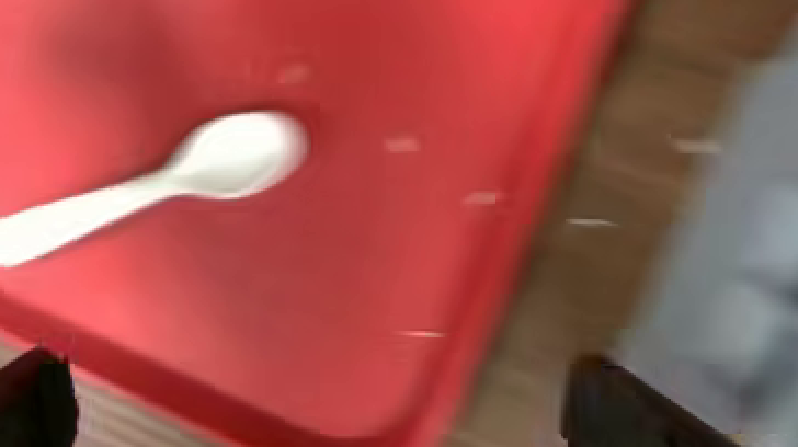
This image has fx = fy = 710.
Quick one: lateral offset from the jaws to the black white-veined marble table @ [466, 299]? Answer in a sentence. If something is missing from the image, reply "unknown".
unknown
If we only count the gripper's forward direction, how far is the spoon @ [147, 189] from the fingertips? Tell me briefly. If something is missing from the image, reply "unknown".
19 cm more.
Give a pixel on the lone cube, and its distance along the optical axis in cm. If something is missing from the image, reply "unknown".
unknown
